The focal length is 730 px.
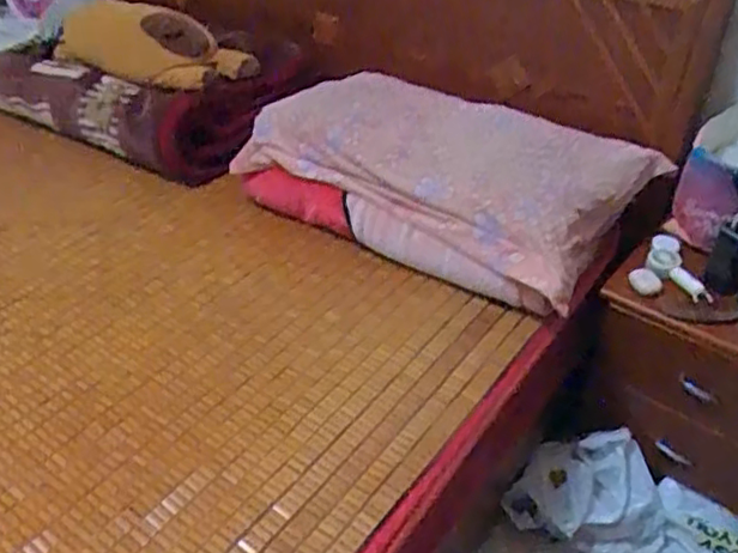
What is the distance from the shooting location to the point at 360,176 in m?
1.512

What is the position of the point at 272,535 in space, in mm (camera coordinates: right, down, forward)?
(-128, 344, 973)

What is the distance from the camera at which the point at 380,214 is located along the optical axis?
57.52 inches

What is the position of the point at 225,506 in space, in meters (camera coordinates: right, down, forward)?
(-0.199, 0.320, 1.017)

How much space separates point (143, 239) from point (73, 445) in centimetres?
56.8

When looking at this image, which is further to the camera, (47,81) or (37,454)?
(47,81)

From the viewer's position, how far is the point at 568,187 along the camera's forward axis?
136.8 cm

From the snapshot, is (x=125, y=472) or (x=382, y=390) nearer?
(x=125, y=472)

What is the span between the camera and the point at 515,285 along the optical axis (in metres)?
1.306

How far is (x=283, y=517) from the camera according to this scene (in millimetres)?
997

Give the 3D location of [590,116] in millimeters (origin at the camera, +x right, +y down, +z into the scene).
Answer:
(551, -399, 1827)

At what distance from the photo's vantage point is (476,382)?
47.95 inches

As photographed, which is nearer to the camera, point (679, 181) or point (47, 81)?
point (679, 181)

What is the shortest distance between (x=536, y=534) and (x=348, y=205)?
778 mm

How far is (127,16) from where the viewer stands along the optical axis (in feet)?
6.167

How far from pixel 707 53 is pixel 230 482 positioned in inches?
49.03

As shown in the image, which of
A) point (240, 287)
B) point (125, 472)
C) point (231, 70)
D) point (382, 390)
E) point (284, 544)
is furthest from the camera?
point (231, 70)

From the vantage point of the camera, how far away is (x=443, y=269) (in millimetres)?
1409

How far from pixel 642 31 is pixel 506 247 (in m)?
0.631

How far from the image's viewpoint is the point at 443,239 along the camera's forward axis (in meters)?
1.382

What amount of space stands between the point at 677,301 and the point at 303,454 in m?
0.784

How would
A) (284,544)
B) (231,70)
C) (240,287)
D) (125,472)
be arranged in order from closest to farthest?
1. (284,544)
2. (125,472)
3. (240,287)
4. (231,70)

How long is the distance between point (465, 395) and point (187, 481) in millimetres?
454
